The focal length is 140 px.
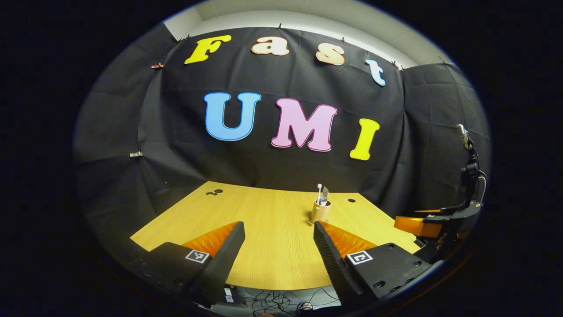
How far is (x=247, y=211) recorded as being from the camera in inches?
23.81

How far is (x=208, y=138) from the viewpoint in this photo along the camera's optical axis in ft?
2.430

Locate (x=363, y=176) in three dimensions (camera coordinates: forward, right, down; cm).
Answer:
(86.9, 58.1, 12.5)

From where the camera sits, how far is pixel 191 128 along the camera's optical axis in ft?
2.280

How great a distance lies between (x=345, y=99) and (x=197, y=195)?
1.055 meters

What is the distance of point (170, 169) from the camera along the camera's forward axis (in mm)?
674

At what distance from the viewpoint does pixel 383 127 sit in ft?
2.456

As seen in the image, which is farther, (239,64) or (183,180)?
(183,180)

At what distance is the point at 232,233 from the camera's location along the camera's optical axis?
11.0cm

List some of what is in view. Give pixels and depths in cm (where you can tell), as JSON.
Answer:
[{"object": "cup", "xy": [319, 212], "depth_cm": 53.6}, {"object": "toothbrush", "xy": [319, 187]}]

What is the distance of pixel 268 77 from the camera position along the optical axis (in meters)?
0.652

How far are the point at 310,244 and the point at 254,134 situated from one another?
0.656m

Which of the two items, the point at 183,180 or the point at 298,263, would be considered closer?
the point at 298,263

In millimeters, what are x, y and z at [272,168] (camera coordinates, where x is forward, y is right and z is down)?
(833, -49, 52)

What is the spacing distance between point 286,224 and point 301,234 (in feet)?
0.285

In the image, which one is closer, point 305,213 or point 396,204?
point 305,213

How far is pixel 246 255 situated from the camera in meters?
0.328

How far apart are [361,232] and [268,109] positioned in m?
0.810
